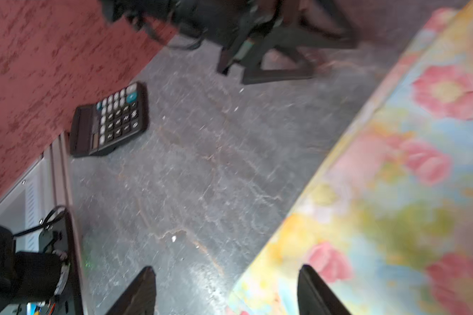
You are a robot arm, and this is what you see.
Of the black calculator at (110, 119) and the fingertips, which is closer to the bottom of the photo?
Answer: the fingertips
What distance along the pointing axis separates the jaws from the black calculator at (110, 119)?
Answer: 354 mm
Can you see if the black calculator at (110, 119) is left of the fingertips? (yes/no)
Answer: yes
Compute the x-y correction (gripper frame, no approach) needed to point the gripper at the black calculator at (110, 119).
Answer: 211 mm left / 69 mm down
